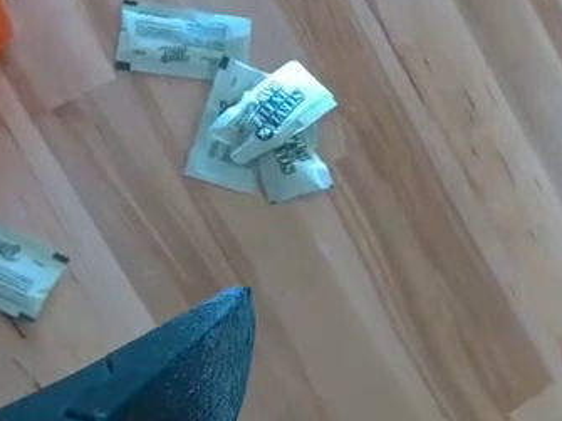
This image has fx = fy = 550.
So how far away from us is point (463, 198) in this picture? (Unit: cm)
Measured from the camera, point (463, 198) is 29.1 cm away.
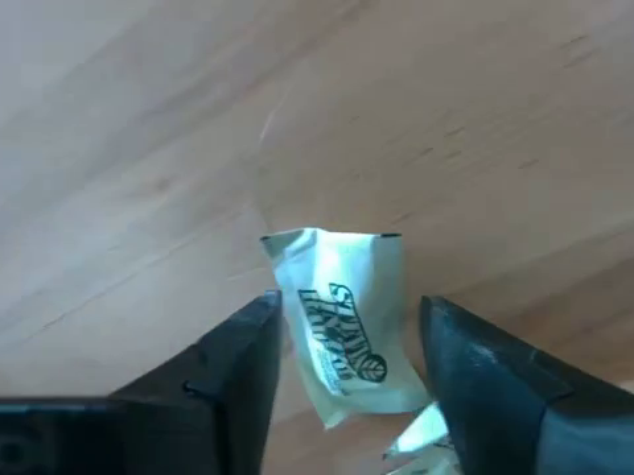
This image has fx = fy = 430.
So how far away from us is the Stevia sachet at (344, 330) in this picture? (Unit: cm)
Measured from the camera, the Stevia sachet at (344, 330) is 10.0 cm away.
